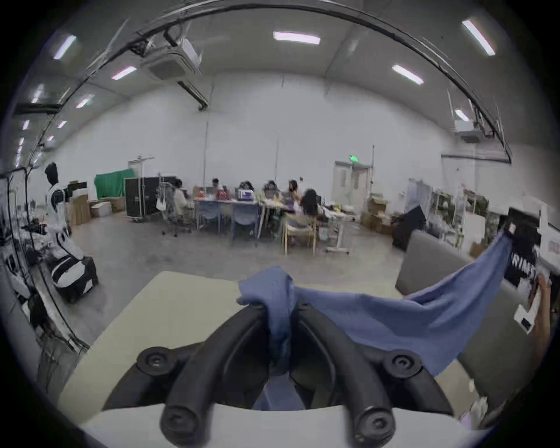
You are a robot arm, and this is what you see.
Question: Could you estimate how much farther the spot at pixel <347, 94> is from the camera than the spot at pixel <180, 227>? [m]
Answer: The spot at pixel <347, 94> is 1.03 m farther back.

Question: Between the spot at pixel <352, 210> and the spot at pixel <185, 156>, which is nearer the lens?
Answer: The spot at pixel <352, 210>, by the look of it.

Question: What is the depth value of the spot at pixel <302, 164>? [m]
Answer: The spot at pixel <302, 164> sits about 5.45 m away.

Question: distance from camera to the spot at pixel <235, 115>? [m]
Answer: It's about 4.89 m away.

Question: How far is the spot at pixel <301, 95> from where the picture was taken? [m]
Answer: Approximately 4.76 m.

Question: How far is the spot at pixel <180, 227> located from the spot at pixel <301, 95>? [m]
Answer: About 5.80 m.

